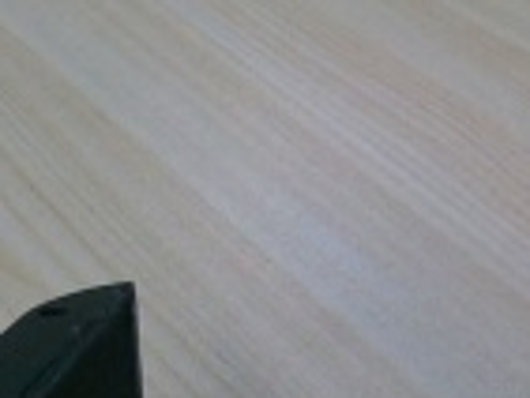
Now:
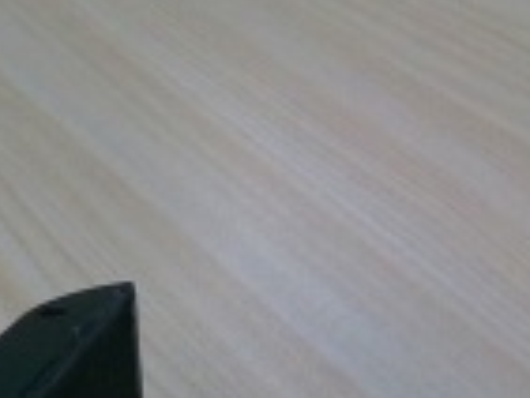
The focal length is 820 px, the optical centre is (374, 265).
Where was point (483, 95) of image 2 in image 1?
[498, 11]
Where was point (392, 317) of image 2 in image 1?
[396, 257]
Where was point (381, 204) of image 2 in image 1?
[385, 133]
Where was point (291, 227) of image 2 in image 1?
[285, 159]
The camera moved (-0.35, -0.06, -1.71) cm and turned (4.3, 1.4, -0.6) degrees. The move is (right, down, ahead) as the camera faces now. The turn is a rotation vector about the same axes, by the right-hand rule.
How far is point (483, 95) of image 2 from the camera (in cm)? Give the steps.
Same point in image 1: (498, 11)
Lens distortion: small
Without the rotation = (498, 11) rotated by (-4.3, -1.4, 0.6) degrees = (478, 79)
Parallax in y = 79 - 95 = -16 px
Pixels from centre = 79 - 265 = -186 px
Depth = (focal length × move down - pixels from centre × move ahead) / parallax = (820 × (-0.06) - (-186) × (-1.71)) / (-16) = (-49.2 - 318.06) / (-16) = -367.26 / (-16) = 23.0 cm
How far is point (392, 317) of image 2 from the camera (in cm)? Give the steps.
Same point in image 1: (396, 257)
Lens distortion: small
Without the rotation = (396, 257) rotated by (-4.3, -1.4, 0.6) degrees = (376, 319)
Parallax in x = 376 - 392 = -16 px
Pixels from centre = 376 - 374 = 2 px
Depth = (focal length × move right - pixels from centre × move ahead) / parallax = (820 × (-0.35) - 2 × (-1.71)) / (-16) = (-287 - (-3.42)) / (-16) = -283.58 / (-16) = 17.7 cm
